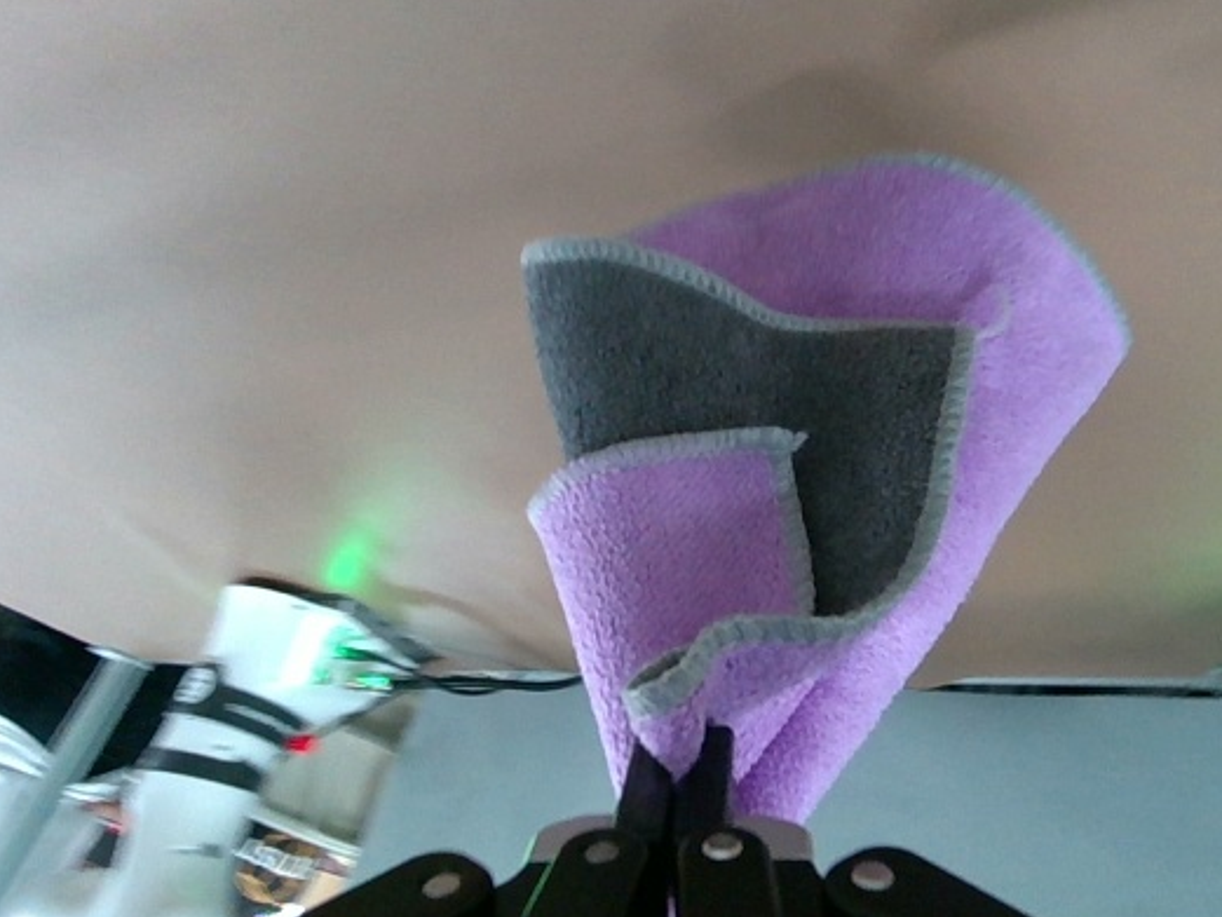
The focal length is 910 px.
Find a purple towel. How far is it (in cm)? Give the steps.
Location: (920, 270)
Opposite edges: (551, 562), (1065, 432)
Span in pixels = √((1065 − 551)² + (562 − 432)²) = 530 px
Physical span ≈ 11.2 cm
Depth = focal length × physical span ÷ span in pixels = 910 × 11.2 ÷ 530 = 19.2 cm
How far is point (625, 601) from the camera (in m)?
0.166
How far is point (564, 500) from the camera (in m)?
0.171
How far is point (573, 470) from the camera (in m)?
0.172
